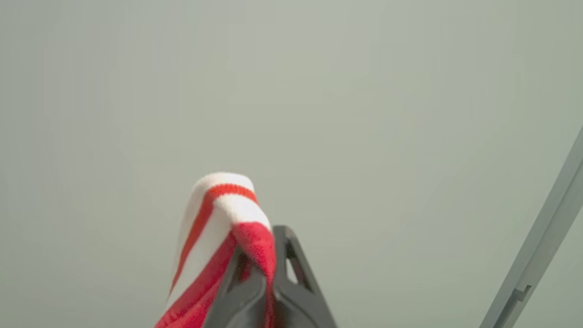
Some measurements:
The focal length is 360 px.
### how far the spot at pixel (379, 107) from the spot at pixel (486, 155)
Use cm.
19.5 centimetres

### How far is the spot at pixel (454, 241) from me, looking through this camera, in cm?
62.4 centimetres

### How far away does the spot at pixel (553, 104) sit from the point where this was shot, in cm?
58.4 centimetres

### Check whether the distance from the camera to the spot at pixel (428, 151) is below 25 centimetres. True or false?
false

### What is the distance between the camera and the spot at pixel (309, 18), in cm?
54.9 centimetres

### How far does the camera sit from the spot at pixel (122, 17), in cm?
53.7 centimetres

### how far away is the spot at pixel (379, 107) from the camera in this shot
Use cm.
57.7 centimetres

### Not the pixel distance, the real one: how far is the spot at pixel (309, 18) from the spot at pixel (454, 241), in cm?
43.8 centimetres

